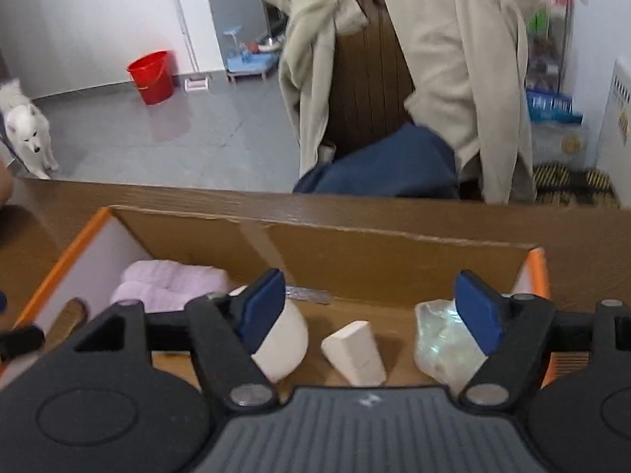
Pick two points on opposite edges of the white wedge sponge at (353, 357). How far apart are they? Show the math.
Actual size ≈ 3.0 cm
Endpoints: (331, 365), (378, 349)
Size in pixels = √((378 - 331)² + (365 - 349)²) = 50 px
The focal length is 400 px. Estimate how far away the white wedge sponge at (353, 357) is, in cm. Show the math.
Depth = focal length · actual size / size in pixels = 400 · 3.0 / 50 = 24.0 cm
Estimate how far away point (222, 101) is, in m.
2.376
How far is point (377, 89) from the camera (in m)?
0.838
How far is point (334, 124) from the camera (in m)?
0.888
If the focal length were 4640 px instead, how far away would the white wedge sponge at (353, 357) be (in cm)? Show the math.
Depth = focal length · actual size / size in pixels = 4640 · 3.0 / 50 = 278.4 cm
